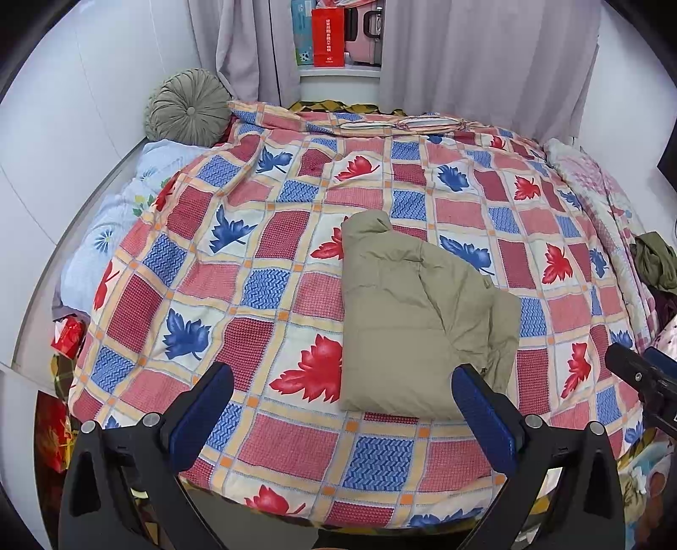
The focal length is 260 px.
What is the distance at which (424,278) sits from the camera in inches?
15.83

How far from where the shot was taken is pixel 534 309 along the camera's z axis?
0.483 metres

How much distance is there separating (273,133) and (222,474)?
94.1 centimetres

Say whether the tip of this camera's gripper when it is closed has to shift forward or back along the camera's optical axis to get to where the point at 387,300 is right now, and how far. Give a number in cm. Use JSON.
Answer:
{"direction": "forward", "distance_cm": 25.9}

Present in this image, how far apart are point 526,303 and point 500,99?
0.926m

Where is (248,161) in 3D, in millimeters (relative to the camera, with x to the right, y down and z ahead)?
(-266, -368, 653)

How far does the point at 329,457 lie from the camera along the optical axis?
13.92 inches

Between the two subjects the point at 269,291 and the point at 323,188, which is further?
the point at 323,188

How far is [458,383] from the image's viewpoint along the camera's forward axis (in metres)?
0.101

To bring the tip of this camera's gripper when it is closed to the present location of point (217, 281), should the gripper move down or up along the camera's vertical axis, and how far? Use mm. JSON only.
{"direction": "up", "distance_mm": 53}

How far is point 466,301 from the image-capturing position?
1.211 feet

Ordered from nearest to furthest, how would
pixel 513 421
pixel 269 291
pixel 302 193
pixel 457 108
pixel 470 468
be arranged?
pixel 513 421 → pixel 470 468 → pixel 269 291 → pixel 302 193 → pixel 457 108

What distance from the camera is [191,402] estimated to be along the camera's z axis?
0.077 m

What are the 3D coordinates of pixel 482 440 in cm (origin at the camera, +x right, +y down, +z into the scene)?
(5.2, 5.6, 7.4)

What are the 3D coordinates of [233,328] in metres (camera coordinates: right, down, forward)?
(-0.205, 0.074, 0.469)

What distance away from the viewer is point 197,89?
0.629m

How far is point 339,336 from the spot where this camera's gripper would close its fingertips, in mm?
342

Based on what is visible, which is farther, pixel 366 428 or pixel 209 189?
pixel 209 189

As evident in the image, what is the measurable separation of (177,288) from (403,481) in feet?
1.914

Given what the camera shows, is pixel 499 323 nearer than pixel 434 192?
Yes

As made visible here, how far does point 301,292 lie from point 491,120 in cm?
113.8

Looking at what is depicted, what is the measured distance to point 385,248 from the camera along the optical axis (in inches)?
17.14

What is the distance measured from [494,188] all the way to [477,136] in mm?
311

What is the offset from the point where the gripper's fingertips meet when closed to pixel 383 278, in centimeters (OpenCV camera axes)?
(6.8, -5.3, 27.8)

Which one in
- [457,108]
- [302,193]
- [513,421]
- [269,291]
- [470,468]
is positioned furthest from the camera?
[457,108]

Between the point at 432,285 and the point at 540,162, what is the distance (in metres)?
0.952

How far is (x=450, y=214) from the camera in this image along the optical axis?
2.086 ft
